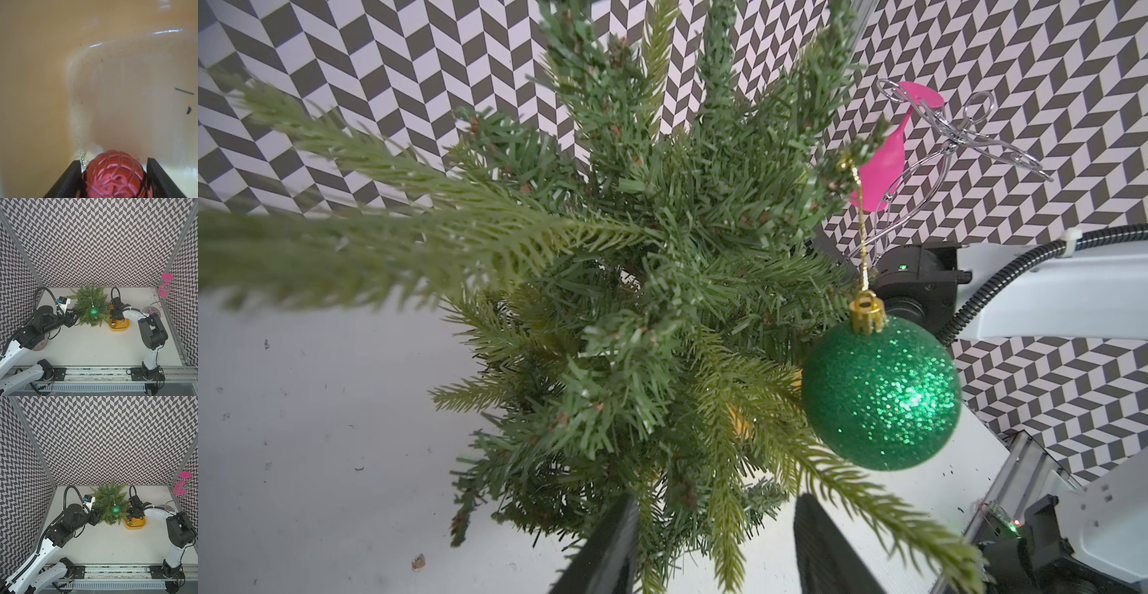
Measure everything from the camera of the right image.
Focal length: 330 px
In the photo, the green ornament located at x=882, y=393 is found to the right of the gripper.
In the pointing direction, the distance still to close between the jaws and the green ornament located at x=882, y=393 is 35 mm.
